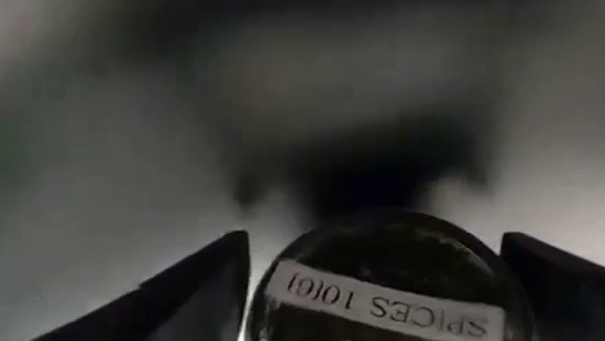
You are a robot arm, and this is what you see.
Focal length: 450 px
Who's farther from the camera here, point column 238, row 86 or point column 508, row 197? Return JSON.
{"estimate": "point column 508, row 197"}
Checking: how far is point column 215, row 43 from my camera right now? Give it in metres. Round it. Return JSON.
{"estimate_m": 0.09}
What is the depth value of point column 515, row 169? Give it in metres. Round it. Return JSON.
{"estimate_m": 0.11}
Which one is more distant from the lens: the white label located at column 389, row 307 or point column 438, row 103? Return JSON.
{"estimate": "point column 438, row 103"}
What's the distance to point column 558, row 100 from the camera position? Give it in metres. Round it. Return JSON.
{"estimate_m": 0.09}
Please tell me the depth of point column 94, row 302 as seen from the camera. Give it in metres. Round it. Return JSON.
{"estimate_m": 0.14}
